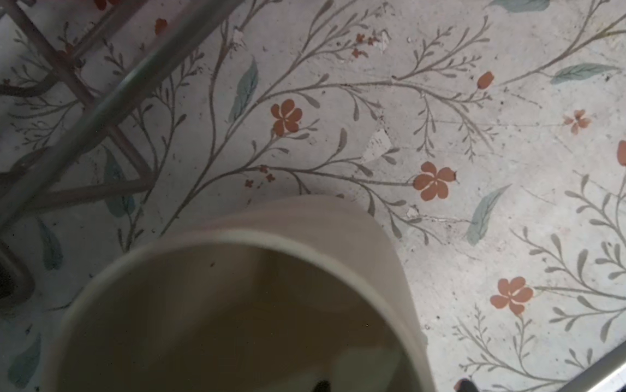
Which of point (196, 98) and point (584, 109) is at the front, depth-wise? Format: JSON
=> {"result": "point (584, 109)"}
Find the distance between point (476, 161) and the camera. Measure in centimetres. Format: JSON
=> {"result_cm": 15.7}
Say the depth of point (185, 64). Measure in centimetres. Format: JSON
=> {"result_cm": 18.5}
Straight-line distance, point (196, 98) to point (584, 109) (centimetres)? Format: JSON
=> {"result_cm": 17.8}
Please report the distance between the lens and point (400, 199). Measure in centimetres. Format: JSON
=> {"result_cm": 16.8}
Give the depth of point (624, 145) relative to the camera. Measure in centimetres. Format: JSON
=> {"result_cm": 13.9}
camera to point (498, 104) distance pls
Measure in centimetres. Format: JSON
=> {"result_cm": 15.2}
